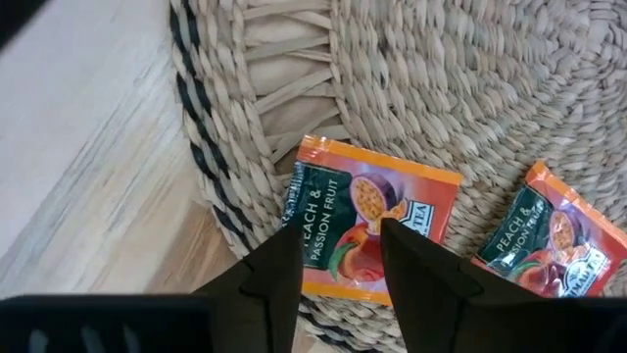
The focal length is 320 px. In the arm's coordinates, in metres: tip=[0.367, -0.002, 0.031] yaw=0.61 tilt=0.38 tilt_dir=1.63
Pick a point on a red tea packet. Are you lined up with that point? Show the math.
Red tea packet: pixel (367, 230)
Where the gripper would land: (329, 224)
Gap right in the image ≈ 0.016 m
Gap up in the image ≈ -0.003 m
Image right, in the arm's axes = (cos(yaw), sin(yaw)) = (cos(0.61), sin(0.61)) = (0.820, 0.573)
Image up, in the arm's axes = (-sin(yaw), cos(yaw)) = (-0.573, 0.820)
Move = gap right * image right + gap up * image up = 0.016 * (0.820, 0.573) + (-0.003) * (-0.573, 0.820) = (0.015, 0.007) m
Goal = tip + move = (0.367, -0.002) + (0.015, 0.007) = (0.382, 0.005) m
Length of the move = sqrt(0.015^2 + 0.007^2) = 0.017 m
Lined up (within 0.02 m)? 0.017 < 0.02, so yes
